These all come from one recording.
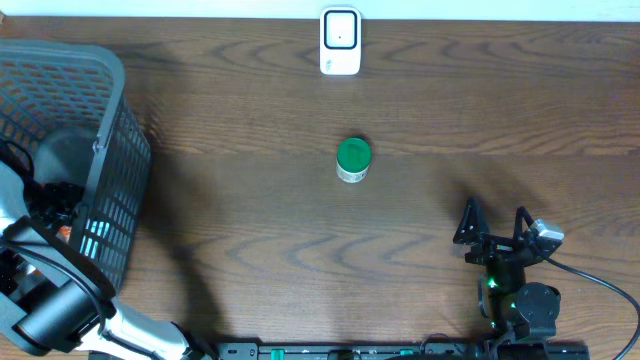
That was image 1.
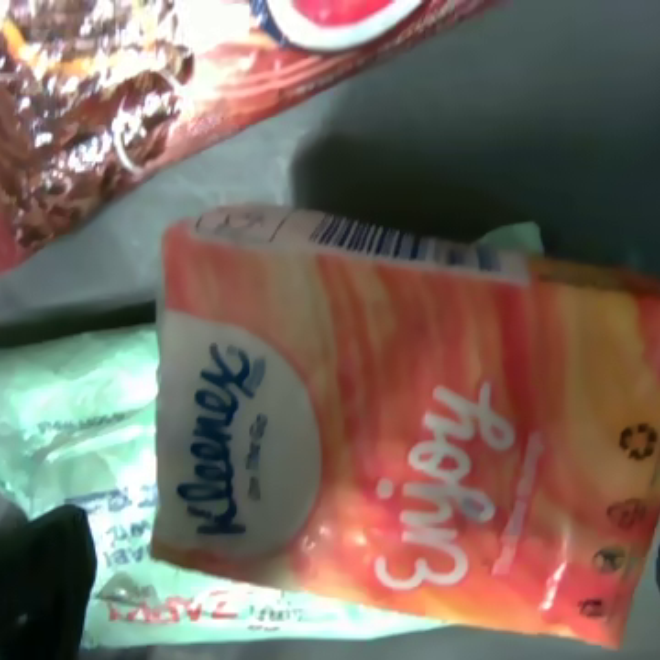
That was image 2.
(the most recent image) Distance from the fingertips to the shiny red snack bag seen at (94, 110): 8 cm.
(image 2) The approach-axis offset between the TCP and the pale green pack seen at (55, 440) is 3 cm.
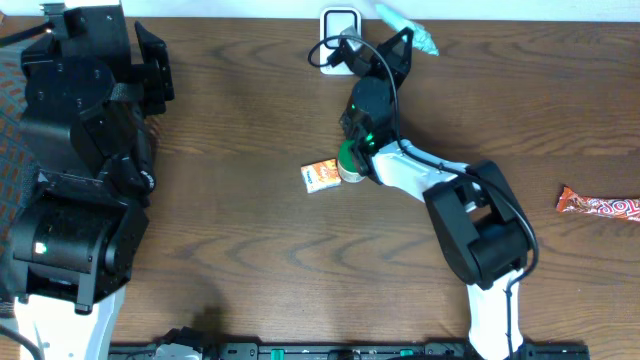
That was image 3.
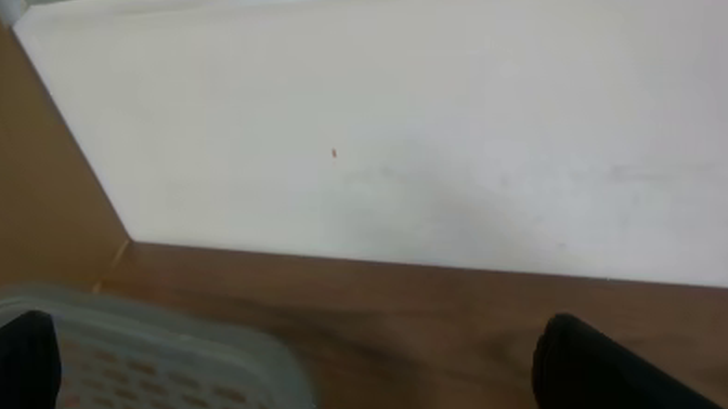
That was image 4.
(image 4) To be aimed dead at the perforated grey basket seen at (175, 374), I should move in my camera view down.
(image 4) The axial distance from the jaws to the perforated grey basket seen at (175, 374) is 21 cm.
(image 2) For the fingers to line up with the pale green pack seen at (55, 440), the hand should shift 6 cm left.
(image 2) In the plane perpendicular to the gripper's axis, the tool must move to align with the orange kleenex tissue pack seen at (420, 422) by 1 cm right and 3 cm up.
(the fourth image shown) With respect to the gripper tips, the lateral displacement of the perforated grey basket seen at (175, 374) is 8 cm left.
